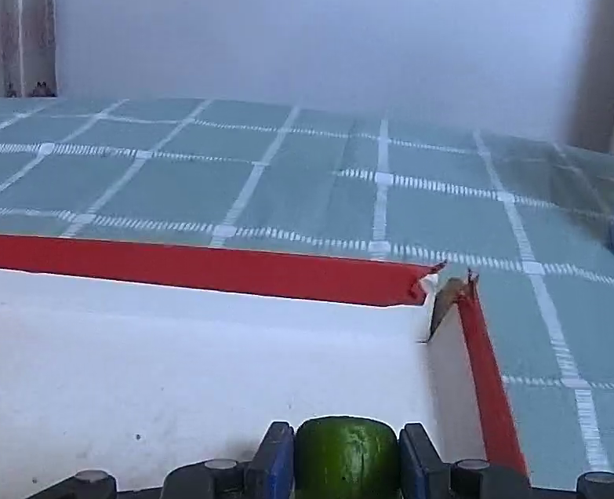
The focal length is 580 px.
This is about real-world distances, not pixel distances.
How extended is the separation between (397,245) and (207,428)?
0.573 feet

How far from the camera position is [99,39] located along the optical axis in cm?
119.1

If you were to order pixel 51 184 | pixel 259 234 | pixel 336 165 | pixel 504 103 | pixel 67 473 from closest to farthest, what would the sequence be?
1. pixel 67 473
2. pixel 259 234
3. pixel 51 184
4. pixel 336 165
5. pixel 504 103

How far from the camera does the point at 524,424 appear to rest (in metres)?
0.211

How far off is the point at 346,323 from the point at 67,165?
0.280m

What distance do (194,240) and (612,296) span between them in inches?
9.49

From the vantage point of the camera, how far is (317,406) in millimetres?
211

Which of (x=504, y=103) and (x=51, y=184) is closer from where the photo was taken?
(x=51, y=184)

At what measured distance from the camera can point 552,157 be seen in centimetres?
52.5

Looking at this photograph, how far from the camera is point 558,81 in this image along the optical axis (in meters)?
0.891

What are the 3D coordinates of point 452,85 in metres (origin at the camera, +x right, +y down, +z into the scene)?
(0.247, -0.285, 0.966)

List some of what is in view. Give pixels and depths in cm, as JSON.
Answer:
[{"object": "short green chunk", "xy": [347, 484], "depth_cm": 12.6}, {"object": "red box", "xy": [477, 355], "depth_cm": 20.0}]

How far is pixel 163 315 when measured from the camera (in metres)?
0.250

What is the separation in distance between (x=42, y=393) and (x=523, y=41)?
3.003ft

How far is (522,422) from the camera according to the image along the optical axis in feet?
0.696

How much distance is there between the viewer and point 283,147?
47.6cm

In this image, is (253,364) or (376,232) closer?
(253,364)

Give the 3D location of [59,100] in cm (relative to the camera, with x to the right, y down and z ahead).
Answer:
(-27.2, -16.6, 59.0)
